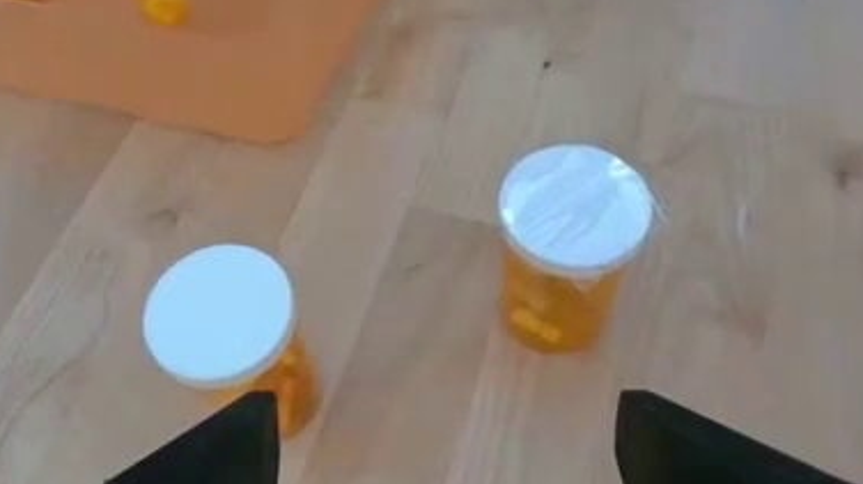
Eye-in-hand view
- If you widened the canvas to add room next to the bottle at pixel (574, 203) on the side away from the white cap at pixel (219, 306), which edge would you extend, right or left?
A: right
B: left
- A
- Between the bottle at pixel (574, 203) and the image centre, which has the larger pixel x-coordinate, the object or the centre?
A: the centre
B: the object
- B
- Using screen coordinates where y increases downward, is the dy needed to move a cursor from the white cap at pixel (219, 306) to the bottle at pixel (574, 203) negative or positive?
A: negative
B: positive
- A
